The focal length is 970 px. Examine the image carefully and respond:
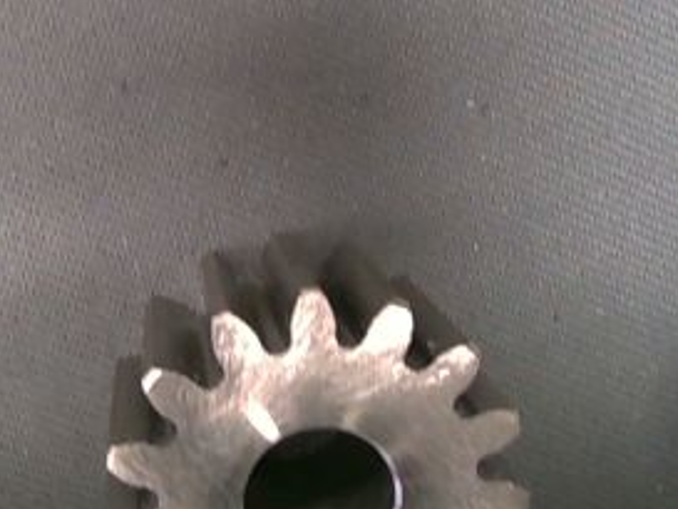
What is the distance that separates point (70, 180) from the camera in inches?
4.34

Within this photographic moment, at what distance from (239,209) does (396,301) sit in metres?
0.027

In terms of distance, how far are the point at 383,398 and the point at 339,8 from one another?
45mm

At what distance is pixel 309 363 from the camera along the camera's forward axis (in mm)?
94

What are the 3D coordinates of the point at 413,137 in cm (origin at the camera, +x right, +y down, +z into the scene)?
(0.9, -1.4, 11.7)

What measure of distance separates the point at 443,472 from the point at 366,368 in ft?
0.044

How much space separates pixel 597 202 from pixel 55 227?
0.217 ft

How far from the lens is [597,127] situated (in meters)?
0.121

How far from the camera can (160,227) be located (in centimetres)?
11.3

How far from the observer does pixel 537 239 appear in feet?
0.404

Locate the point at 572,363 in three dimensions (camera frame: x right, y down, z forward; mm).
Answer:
(29, 14, 128)

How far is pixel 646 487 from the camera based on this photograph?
13.4cm

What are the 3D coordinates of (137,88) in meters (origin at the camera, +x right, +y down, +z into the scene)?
(-0.023, -0.019, 0.109)

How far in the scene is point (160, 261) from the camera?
115mm

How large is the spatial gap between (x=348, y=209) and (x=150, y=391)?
0.121 feet

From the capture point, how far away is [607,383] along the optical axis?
129 mm

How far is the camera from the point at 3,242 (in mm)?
110

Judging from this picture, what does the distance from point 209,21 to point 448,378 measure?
0.048m
